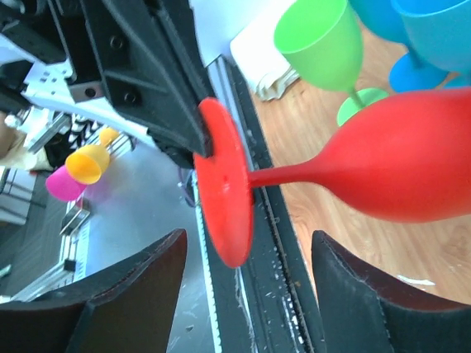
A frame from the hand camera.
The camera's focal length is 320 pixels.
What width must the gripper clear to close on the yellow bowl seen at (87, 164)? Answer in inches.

4.0 in or so.

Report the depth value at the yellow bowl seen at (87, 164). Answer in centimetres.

It's 77.7 cm away.

